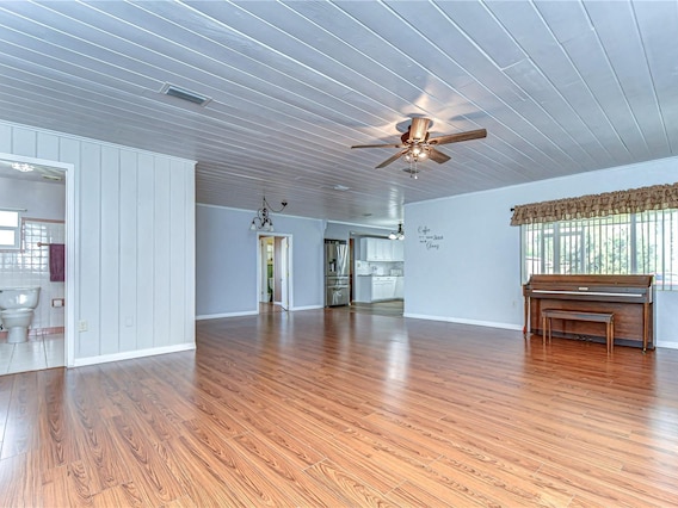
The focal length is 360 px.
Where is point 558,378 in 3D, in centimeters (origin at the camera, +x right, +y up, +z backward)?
(211, -120, -342)

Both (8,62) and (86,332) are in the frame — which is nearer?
(8,62)

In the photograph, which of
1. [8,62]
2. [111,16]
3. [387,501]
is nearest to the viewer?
[387,501]

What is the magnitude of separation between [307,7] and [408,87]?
3.69 feet

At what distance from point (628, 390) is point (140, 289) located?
5100 mm

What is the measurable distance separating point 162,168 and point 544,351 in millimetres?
5377

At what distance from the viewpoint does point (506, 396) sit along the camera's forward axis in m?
2.95

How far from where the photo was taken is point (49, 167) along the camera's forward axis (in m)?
3.81

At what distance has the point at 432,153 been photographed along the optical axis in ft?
11.5

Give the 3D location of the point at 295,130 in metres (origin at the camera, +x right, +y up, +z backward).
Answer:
(-0.45, 1.27, -3.69)

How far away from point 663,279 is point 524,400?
3.44m

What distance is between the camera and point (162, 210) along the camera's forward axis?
178 inches

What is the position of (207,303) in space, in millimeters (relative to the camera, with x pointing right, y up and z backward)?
(-2830, -1066, -7734)

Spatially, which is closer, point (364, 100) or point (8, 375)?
point (364, 100)

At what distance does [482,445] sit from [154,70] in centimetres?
332

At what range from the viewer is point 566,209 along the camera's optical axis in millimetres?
5463

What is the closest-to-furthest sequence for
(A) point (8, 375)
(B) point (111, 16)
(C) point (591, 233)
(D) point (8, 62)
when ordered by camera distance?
(B) point (111, 16), (D) point (8, 62), (A) point (8, 375), (C) point (591, 233)

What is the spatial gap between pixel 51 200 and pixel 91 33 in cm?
506

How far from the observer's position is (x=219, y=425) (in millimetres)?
2448

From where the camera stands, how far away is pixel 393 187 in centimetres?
625

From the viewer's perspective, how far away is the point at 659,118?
340 centimetres

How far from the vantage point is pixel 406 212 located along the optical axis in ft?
25.9

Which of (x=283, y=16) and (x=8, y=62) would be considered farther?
(x=8, y=62)
